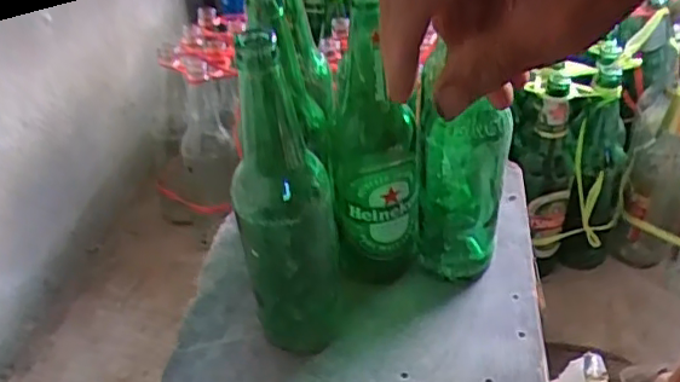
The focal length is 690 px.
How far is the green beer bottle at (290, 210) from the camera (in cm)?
47.9
